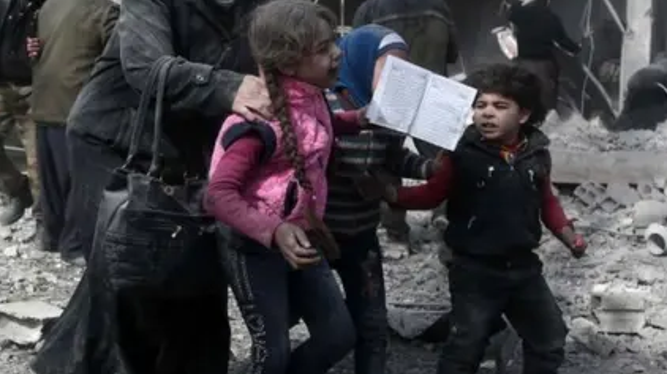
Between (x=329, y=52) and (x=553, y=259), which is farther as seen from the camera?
(x=553, y=259)

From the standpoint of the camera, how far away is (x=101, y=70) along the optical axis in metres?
3.30

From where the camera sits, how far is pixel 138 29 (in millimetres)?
2973

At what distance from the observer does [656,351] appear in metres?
4.37

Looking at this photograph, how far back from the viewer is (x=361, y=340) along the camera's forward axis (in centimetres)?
341

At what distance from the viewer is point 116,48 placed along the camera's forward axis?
3278 millimetres

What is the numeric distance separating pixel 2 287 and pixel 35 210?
3.50 feet

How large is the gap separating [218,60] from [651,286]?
3052 mm

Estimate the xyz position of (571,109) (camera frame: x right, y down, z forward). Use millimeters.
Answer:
(2816, -917, 11918)

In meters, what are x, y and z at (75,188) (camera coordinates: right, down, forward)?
(-0.88, 0.01, 3.48)

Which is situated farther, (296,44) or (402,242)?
(402,242)

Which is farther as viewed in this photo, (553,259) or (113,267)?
(553,259)

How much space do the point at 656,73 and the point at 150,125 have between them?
863cm

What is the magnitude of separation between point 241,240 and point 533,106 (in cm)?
112

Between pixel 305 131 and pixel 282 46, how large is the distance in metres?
0.25

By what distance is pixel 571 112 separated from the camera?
11662 millimetres

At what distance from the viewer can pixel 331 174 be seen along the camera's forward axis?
3.20 meters

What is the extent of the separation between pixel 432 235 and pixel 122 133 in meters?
3.34

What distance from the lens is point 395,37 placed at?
337 centimetres

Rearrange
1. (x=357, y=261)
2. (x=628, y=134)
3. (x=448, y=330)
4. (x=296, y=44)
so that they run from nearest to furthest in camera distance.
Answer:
(x=296, y=44), (x=357, y=261), (x=448, y=330), (x=628, y=134)

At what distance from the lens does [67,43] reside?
18.1 ft

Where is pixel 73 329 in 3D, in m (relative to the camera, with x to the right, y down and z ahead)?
(-0.85, 0.46, 3.34)

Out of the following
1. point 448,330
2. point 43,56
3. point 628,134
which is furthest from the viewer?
point 628,134
